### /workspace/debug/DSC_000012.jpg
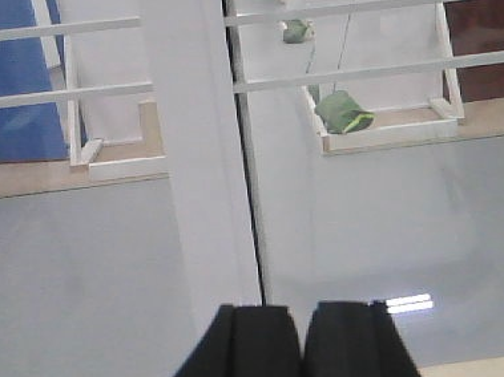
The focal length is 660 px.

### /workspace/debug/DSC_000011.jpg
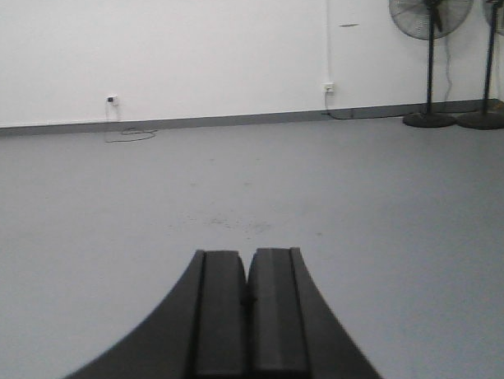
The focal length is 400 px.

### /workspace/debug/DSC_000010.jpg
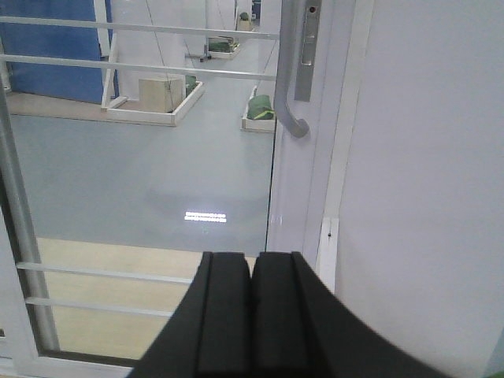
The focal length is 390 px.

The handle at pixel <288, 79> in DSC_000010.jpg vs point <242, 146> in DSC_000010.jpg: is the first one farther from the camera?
no

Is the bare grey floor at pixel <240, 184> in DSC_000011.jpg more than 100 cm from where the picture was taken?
yes

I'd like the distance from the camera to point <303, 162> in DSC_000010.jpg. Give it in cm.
74 cm

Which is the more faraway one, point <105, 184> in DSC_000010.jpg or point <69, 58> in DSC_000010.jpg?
point <105, 184> in DSC_000010.jpg

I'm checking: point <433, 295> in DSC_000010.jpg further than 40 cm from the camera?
yes

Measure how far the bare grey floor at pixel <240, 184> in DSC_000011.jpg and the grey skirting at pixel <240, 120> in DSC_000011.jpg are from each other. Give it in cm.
133 cm

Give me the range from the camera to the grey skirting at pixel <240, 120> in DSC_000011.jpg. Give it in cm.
369 cm

